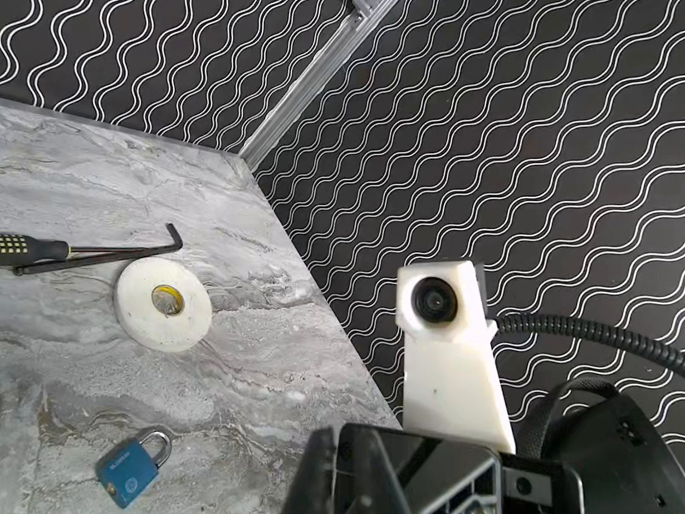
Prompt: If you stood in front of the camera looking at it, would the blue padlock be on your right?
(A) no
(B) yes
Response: B

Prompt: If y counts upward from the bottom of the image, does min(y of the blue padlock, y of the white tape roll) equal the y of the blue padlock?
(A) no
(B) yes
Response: B

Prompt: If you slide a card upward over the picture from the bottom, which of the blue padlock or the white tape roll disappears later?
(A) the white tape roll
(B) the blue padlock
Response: A

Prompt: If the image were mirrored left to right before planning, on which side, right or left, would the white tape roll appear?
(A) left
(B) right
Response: B

